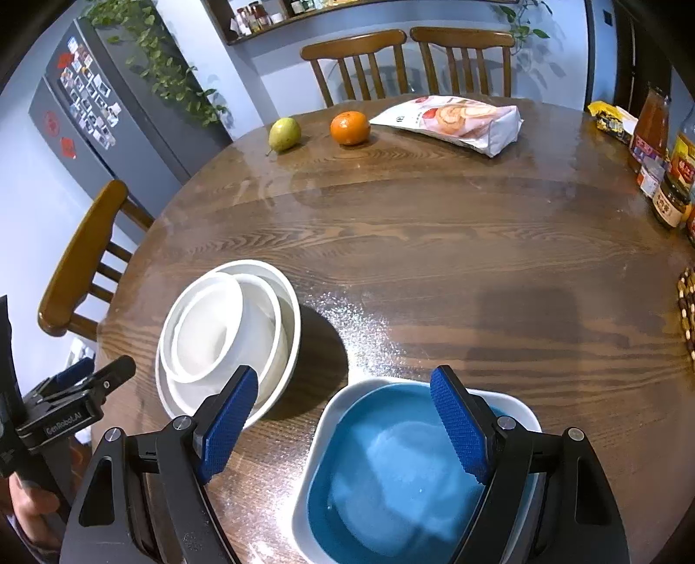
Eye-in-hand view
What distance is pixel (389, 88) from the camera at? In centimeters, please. That's 96.4 cm.
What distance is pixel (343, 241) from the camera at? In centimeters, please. That's 27.0 cm.
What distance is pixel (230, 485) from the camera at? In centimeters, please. That's 17.1 cm.
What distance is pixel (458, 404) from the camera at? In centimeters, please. That's 8.6 cm.
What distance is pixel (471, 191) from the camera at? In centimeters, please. That's 26.1 cm.
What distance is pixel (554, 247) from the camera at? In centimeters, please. That's 20.0 cm.
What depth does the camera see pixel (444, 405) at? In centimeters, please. Roughly 10.1 cm from the viewpoint.
